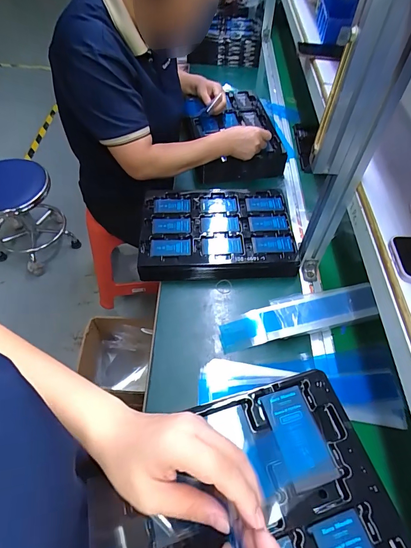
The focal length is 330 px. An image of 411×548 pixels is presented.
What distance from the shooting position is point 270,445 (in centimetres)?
31.2

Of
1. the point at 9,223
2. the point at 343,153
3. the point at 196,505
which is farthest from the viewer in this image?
the point at 9,223

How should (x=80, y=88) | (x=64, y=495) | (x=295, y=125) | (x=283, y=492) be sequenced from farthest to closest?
(x=295, y=125), (x=80, y=88), (x=283, y=492), (x=64, y=495)

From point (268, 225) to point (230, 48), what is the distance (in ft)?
2.84

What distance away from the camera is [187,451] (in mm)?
231

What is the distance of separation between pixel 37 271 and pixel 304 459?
1.48 meters

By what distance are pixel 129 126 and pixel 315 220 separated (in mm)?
457

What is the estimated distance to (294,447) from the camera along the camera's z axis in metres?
0.31

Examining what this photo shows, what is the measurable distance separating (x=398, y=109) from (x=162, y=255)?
504 mm

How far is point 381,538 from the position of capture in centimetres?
26.9

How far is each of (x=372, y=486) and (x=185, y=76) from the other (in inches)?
40.70

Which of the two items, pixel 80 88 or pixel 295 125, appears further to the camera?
pixel 295 125

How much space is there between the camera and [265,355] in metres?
0.63

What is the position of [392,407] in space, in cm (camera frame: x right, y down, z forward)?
(31.0, 22.2, 54.8)

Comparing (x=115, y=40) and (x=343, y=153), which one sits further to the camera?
(x=115, y=40)

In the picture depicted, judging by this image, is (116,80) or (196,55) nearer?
(116,80)

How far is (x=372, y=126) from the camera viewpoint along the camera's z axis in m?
0.46

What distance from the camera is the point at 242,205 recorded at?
766mm

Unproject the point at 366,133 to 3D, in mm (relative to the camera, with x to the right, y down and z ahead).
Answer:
(226, -198, 463)

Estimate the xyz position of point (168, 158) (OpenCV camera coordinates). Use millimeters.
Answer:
(-87, -275, 788)

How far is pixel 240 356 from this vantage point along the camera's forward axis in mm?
625

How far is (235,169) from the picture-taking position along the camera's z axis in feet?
2.79

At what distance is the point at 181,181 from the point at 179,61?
71.2cm
